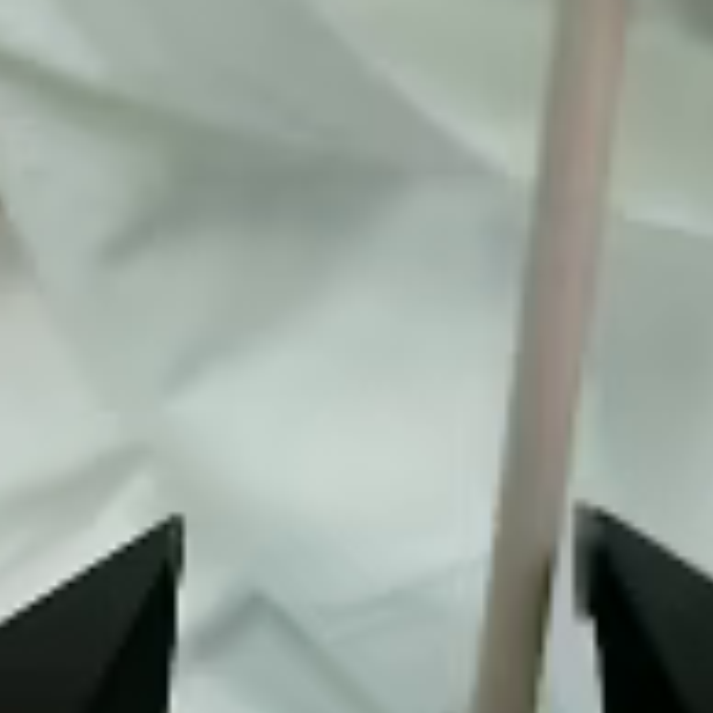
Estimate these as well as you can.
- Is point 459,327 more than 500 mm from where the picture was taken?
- nope
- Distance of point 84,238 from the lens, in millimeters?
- 286 mm
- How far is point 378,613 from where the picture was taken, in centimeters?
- 30.5 cm
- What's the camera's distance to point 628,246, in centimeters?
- 33.8 cm
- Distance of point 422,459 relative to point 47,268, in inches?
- 2.9 in
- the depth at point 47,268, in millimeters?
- 286 mm
